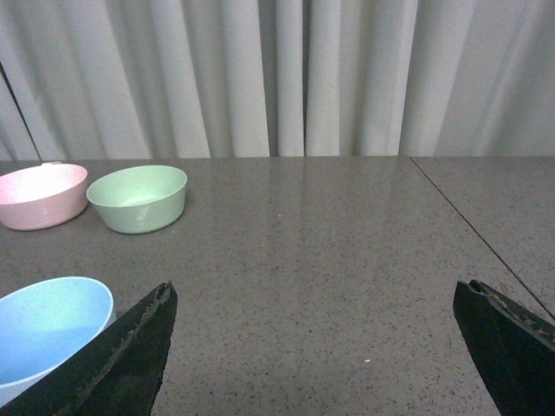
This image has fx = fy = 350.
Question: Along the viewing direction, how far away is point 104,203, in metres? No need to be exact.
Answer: 0.43 metres

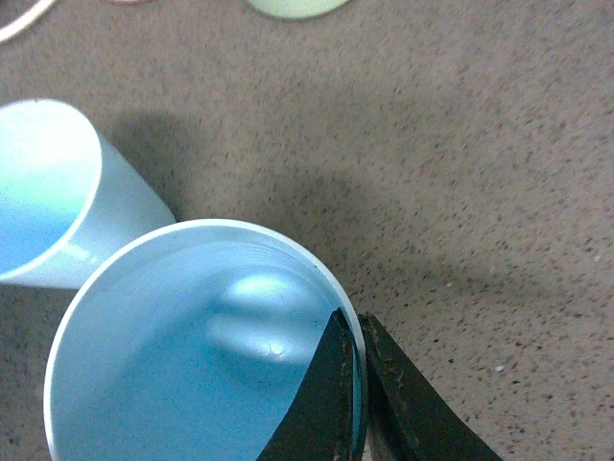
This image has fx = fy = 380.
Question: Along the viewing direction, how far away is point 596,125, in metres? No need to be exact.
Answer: 0.20 metres

